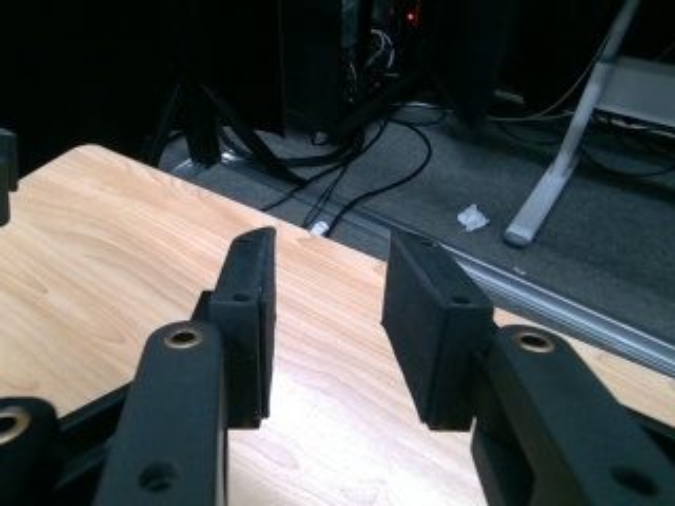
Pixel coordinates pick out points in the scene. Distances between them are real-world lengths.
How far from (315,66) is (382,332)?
1285 millimetres

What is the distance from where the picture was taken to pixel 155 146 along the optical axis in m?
1.368

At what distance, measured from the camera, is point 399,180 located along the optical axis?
1513 millimetres

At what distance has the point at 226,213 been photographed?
440 millimetres

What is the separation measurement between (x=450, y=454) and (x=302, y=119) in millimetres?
1460

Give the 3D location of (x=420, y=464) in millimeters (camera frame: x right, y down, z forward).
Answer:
(49, 125, 276)

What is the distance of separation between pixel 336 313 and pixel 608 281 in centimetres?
108.4

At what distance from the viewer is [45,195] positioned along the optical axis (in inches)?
18.31

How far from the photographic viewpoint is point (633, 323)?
3.665ft

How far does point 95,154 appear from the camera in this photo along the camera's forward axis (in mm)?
517

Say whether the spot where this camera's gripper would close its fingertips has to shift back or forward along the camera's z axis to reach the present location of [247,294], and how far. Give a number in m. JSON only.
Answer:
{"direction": "back", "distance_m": 0.037}

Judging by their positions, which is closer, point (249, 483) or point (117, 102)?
point (249, 483)

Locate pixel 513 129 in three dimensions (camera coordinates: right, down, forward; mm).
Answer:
(637, -451, 1735)

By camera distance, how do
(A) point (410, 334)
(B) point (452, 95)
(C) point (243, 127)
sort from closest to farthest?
(A) point (410, 334)
(C) point (243, 127)
(B) point (452, 95)

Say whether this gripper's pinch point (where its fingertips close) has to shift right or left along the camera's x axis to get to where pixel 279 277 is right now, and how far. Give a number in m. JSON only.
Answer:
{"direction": "left", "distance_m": 0.047}

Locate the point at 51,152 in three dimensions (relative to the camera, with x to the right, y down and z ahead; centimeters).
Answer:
(-76.5, -26.9, 115.7)

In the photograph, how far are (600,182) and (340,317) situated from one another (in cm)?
143.1

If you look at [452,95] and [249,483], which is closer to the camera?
[249,483]

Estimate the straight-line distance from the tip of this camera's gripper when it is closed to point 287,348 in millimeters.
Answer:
232

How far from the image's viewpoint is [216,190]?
4.872 feet

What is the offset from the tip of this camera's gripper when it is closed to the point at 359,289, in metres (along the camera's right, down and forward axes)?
(0.019, 0.023, 0.259)

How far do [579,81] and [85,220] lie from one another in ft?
5.321

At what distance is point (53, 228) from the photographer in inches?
16.73

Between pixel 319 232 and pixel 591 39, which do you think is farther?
pixel 591 39

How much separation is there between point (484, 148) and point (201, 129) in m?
0.970

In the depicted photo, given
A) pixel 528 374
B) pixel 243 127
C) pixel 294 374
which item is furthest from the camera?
pixel 243 127

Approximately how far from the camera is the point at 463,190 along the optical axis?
1.470 metres
